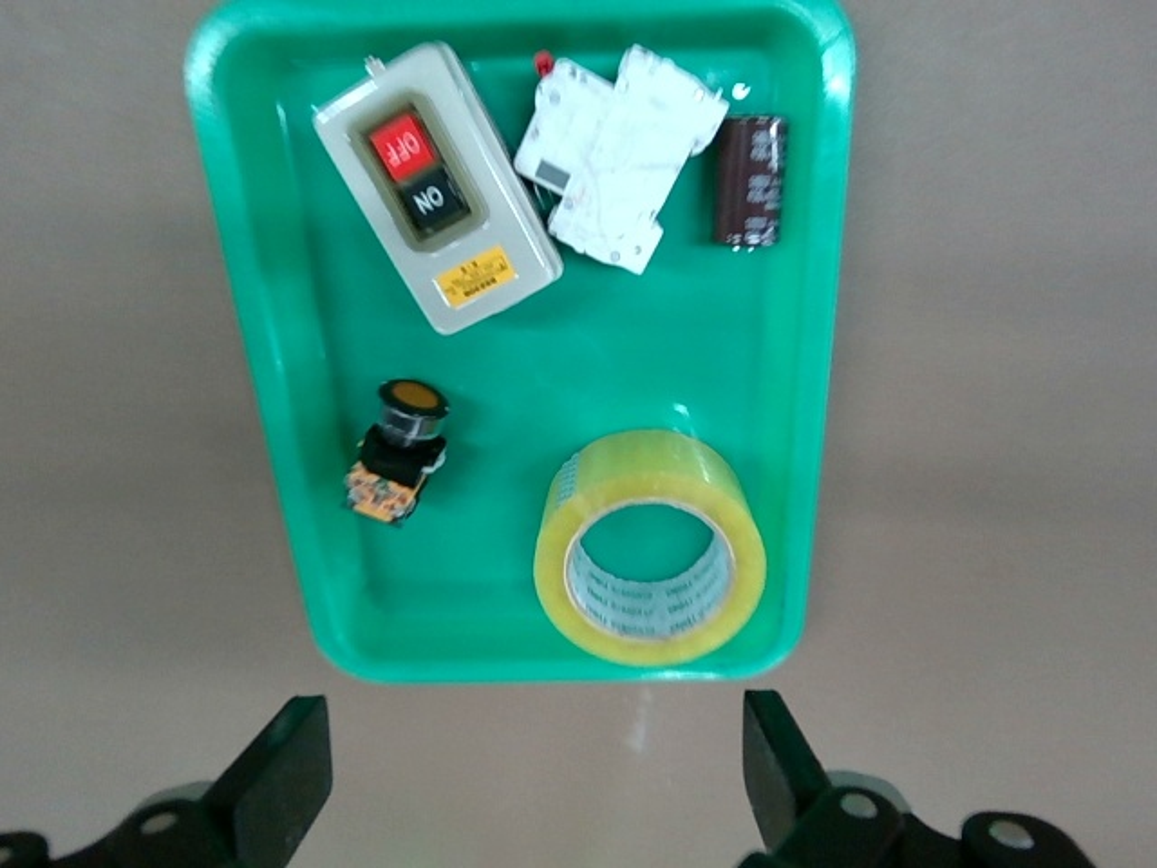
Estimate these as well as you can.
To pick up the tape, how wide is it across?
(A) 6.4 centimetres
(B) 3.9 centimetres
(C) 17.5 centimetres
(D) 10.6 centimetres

(D)

